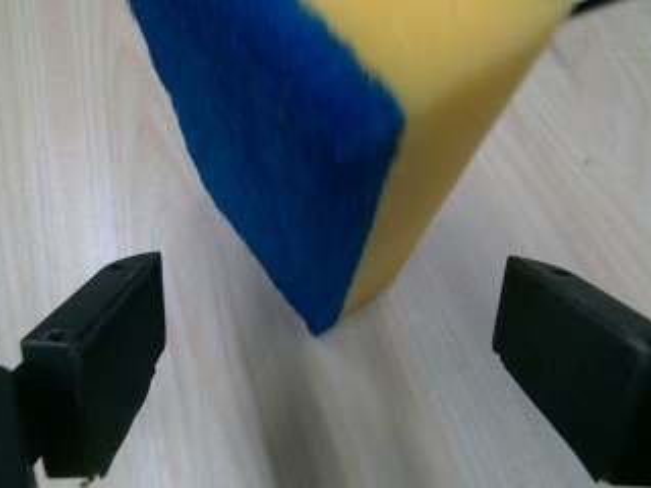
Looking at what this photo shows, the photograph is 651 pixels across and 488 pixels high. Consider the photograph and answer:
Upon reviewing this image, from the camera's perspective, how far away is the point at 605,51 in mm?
190

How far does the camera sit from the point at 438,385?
0.14 meters

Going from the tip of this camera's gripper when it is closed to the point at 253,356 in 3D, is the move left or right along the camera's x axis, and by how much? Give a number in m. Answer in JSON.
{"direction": "left", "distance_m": 0.023}

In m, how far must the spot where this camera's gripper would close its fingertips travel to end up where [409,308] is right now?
0.05

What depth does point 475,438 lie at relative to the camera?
0.14 metres

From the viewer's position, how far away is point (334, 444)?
0.14 meters

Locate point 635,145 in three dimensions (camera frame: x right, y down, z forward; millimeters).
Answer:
(115, -37, 175)

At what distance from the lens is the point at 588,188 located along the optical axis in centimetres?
16.8

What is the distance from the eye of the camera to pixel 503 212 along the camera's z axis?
0.16 metres

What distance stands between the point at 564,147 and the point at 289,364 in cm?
13.0

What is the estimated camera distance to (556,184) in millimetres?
168

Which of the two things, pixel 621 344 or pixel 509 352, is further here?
pixel 509 352

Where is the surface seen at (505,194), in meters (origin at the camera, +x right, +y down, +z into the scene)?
(0.065, -0.018, 0.166)

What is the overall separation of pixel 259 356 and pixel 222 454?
1.24 inches

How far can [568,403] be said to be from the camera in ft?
0.26

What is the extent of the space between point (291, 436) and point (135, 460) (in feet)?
0.16

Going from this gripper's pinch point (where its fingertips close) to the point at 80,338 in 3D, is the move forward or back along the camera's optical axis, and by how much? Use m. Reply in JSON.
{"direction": "back", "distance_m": 0.052}

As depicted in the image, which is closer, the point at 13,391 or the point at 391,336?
the point at 13,391

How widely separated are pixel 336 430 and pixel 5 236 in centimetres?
13.8

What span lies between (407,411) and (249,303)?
0.06 metres

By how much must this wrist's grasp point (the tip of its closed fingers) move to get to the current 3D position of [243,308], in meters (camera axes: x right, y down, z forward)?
(-0.027, 0.015, 0.037)

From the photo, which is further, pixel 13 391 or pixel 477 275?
pixel 477 275

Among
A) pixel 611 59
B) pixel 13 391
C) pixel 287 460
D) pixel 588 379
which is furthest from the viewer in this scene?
pixel 611 59

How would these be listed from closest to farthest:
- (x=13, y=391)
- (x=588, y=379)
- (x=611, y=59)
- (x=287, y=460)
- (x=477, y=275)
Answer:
(x=13, y=391), (x=588, y=379), (x=287, y=460), (x=477, y=275), (x=611, y=59)

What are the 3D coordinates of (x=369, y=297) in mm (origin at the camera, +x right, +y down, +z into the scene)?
(14, 18, 147)

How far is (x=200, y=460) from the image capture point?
13.3 cm

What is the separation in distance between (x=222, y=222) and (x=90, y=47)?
0.11 metres
